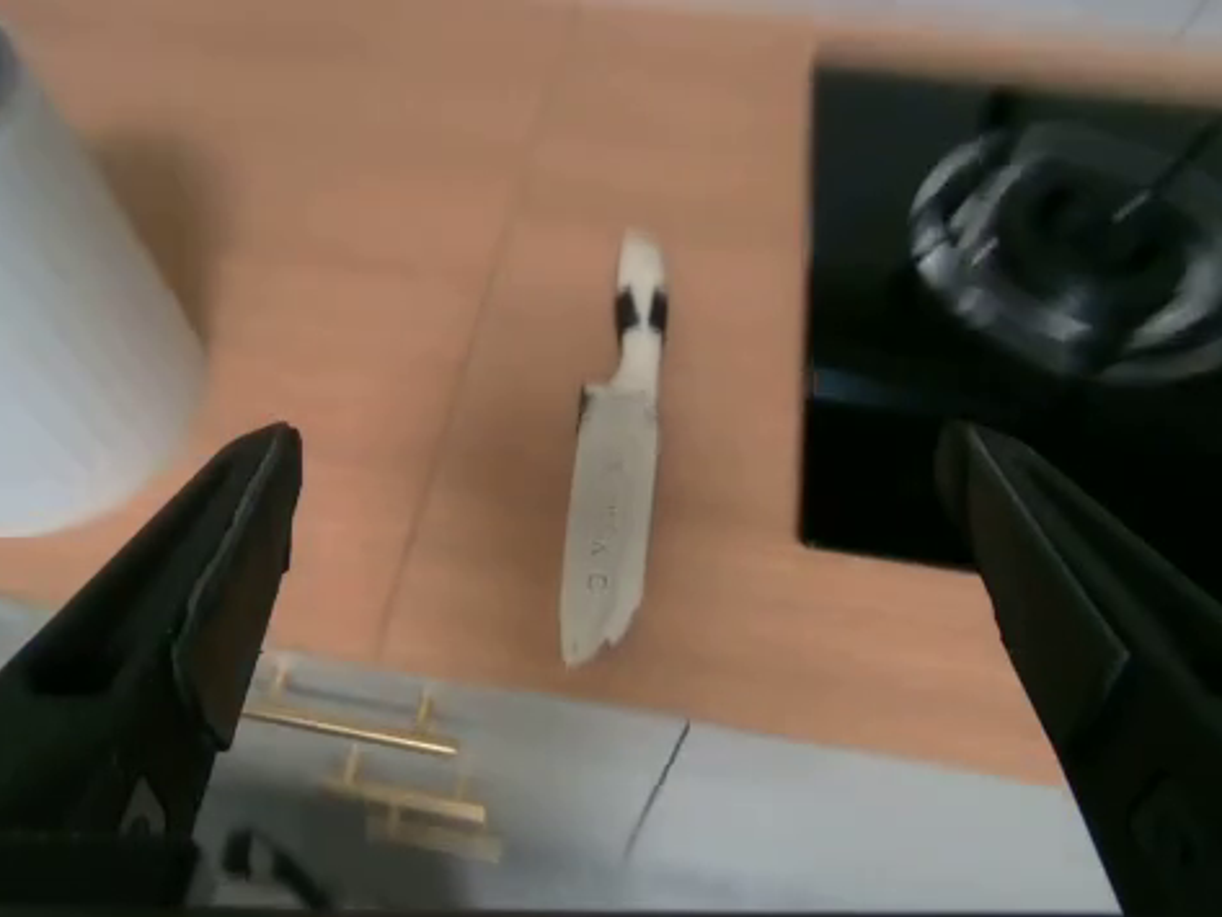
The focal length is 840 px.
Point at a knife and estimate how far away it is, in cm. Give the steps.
Position in the image: (613, 479)
Edge pixels: (577, 446), (657, 455)
Size in the image = √((657 − 577)² + (455 − 446)²) = 81 px
Actual size ≈ 4.0 cm
Depth = focal length × actual size ÷ size in the image = 840 × 4.0 ÷ 81 = 41.5 cm
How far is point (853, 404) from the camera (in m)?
0.45
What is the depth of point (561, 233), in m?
0.52
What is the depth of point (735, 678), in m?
0.39
